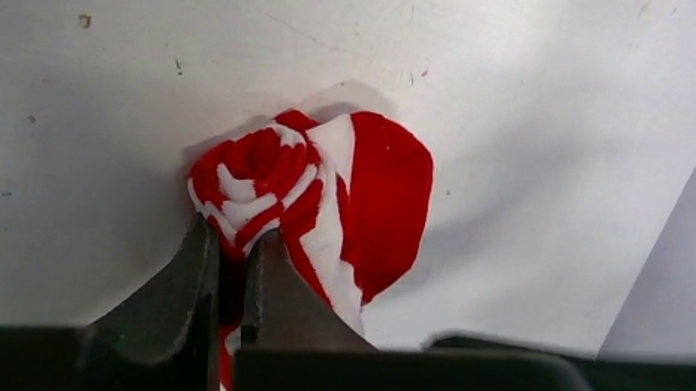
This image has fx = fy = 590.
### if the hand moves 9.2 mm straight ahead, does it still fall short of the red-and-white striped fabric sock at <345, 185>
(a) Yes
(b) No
(a)

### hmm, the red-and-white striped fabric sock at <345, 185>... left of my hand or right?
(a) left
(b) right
(b)

